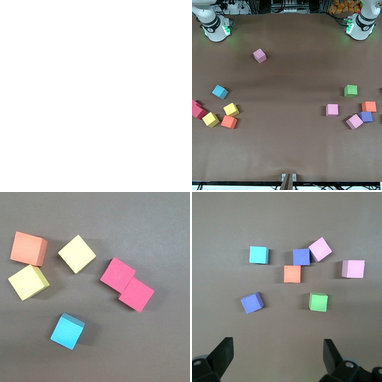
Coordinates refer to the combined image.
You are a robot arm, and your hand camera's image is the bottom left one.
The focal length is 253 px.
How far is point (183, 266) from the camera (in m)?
0.614
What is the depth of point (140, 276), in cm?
62.1
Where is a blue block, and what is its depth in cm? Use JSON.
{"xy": [68, 330], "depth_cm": 58.9}
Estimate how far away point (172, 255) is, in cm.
60.9
